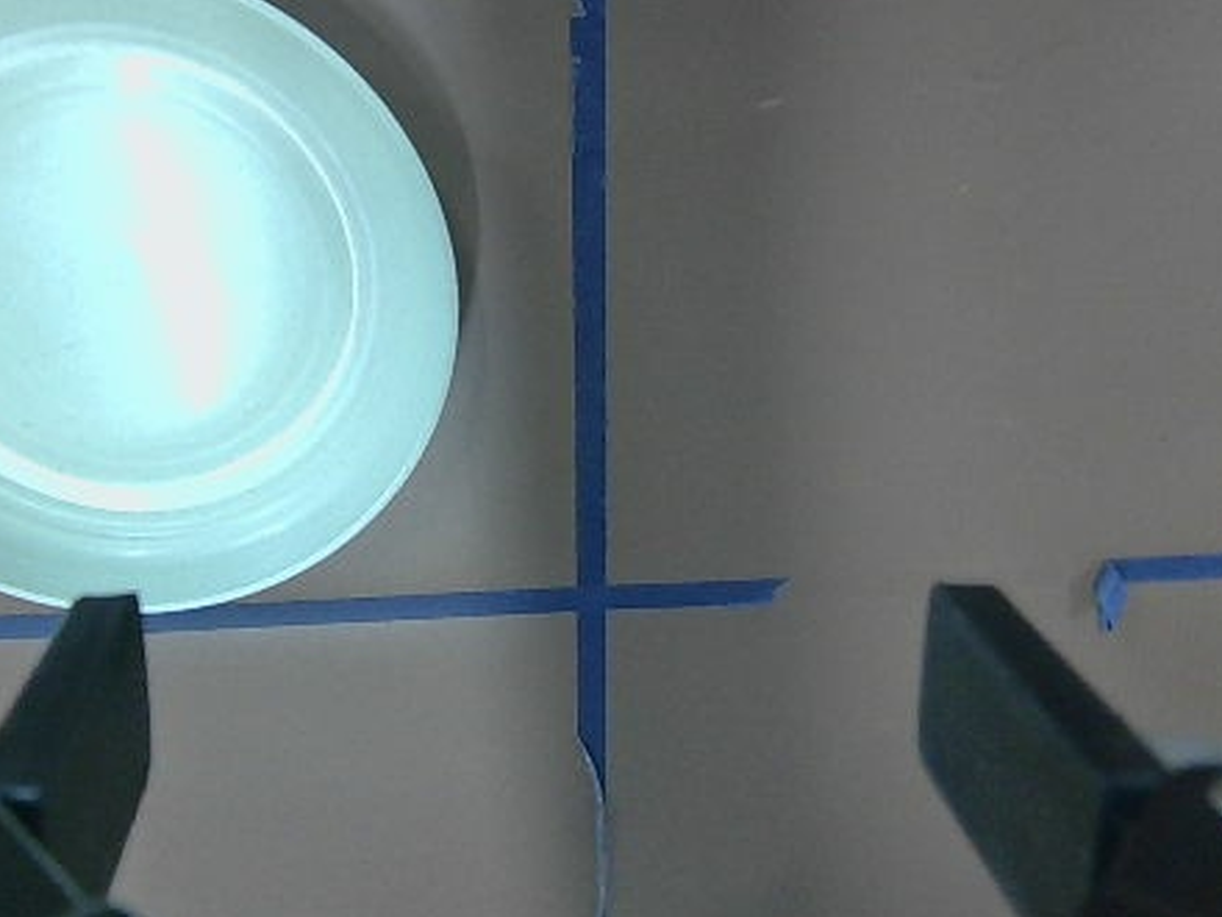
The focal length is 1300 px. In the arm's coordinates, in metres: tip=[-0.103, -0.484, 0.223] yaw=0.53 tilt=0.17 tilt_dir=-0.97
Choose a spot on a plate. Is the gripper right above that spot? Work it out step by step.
Plate: at (98, 259)
Going straight down, the gripper lands at: (484, 150)
Offset right in the image: about -0.112 m
Offset up in the image: about -0.028 m
Image right, in the arm's axes = (cos(yaw), sin(yaw)) = (cos(0.53), sin(0.53)) = (0.863, 0.506)
Image up, in the arm's axes = (-sin(yaw), cos(yaw)) = (-0.506, 0.863)
Move = offset right * image right + offset up * image up = -0.112 * (0.863, 0.506) + (-0.028) * (-0.506, 0.863) = (-0.082, -0.081) m
New position = tip + move = (-0.103, -0.484) + (-0.082, -0.081) = (-0.185, -0.565) m
Length of the move = sqrt((-0.082)^2 + (-0.081)^2) = 0.115 m
Lined up (within 0.02 m)? 0.115 >= 0.02, so no
